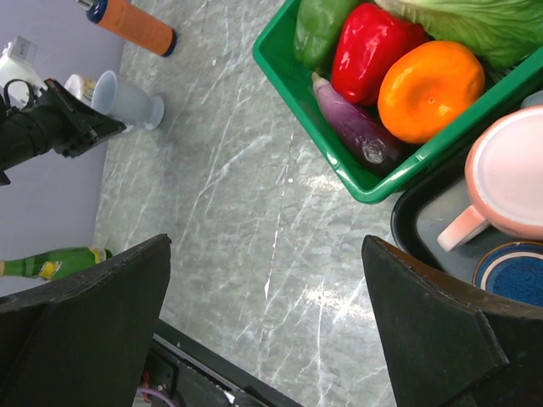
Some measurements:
Which is positioned farther from the gripper's fingertips, the blue cup at <513, 271> or the black tray at <407, 229>?
The black tray.

The pink mug at <508, 179> stays where it is. Does the black tray at <407, 229> need to be moved left or right to reach it?
Right.

Depth from the camera, the black tray at <407, 229> as reference: is the pink mug at <508, 179> closer or farther?
Closer.

In this photo, would you say the pink mug at <508, 179> is down or up from the blue cup at <513, 271>?
Up.

